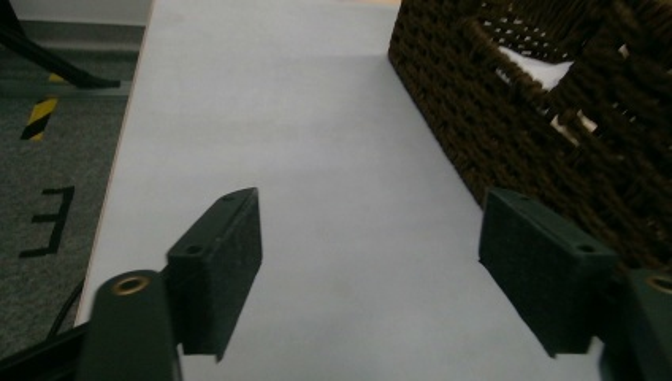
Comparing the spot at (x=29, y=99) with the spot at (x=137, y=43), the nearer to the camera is the spot at (x=29, y=99).
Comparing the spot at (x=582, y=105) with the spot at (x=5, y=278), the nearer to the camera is the spot at (x=582, y=105).
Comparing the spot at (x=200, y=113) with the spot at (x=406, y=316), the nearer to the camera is the spot at (x=406, y=316).
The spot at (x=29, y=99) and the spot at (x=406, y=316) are 56.5 in apart.
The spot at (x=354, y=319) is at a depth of 6.1 in.
